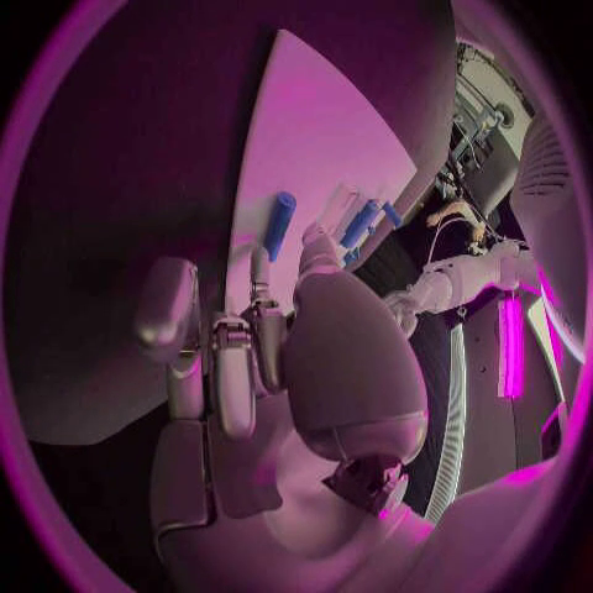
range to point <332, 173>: 129 millimeters.
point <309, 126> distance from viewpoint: 82 millimeters.
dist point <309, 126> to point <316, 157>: 25 millimeters.
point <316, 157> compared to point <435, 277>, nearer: Point <316, 157>.
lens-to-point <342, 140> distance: 105 millimeters.
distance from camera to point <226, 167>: 76 millimeters.
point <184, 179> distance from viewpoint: 65 millimeters.
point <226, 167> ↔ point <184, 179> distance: 23 millimeters.
